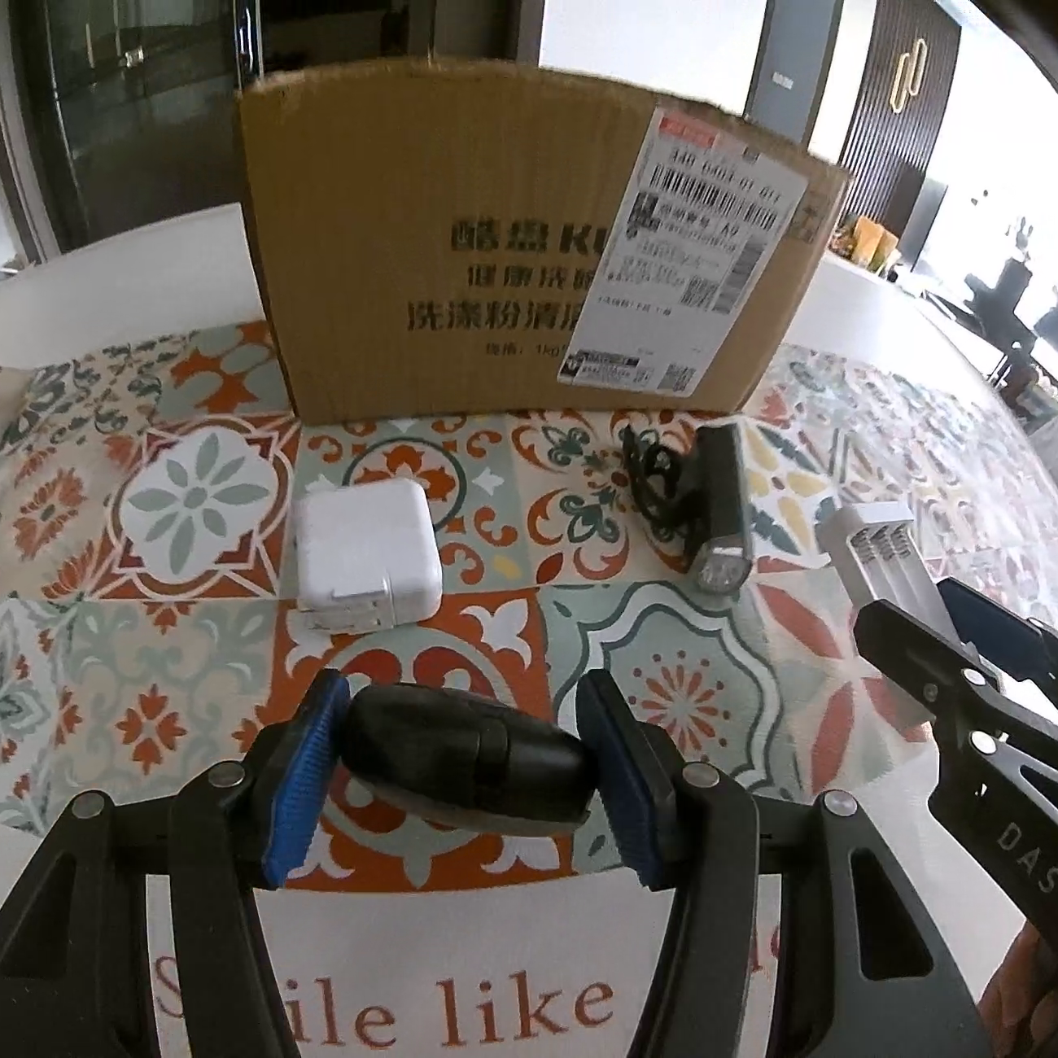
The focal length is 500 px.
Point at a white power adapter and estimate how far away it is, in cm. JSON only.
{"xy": [366, 541], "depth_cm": 15.4}
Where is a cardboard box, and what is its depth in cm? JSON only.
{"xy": [429, 215], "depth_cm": 13.9}
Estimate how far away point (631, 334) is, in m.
0.192
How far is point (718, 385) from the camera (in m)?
0.221
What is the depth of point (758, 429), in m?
0.240
